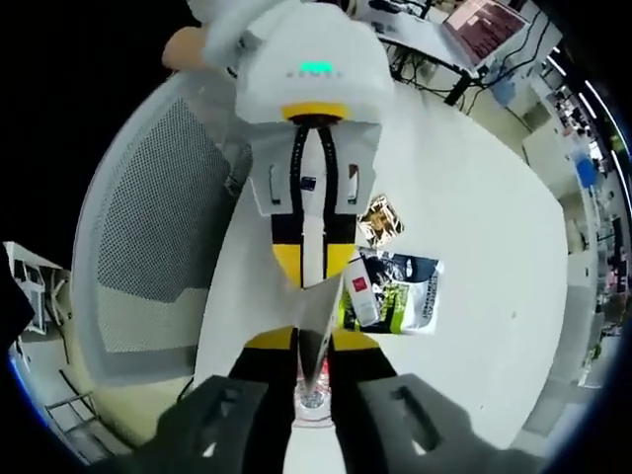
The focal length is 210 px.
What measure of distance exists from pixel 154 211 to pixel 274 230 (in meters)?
0.23

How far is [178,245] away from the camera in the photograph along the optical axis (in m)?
0.30

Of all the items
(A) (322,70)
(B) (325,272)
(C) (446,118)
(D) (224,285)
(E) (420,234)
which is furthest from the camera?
(C) (446,118)

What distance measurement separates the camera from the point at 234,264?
25.9 centimetres

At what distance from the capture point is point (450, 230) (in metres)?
0.29

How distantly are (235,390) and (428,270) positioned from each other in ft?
0.97

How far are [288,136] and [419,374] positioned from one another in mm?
352

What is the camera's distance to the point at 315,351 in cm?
8.8

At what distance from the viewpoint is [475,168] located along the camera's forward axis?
1.083ft

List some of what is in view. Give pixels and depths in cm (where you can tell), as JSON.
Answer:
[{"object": "mesh chair", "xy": [149, 237]}, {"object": "gold sachet", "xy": [381, 220], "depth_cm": 28.6}, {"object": "red label", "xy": [359, 283], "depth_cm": 23.5}]

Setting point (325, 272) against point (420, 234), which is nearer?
point (325, 272)

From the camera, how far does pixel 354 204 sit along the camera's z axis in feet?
0.45

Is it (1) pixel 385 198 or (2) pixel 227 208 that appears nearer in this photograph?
(1) pixel 385 198

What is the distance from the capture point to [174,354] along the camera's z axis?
0.21 meters

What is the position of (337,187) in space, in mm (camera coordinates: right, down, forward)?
(15, -32, 131)

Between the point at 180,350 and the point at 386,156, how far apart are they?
444mm

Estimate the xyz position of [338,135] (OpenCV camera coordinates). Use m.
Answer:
(0.015, -0.060, 0.114)

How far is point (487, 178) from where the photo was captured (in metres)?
0.33
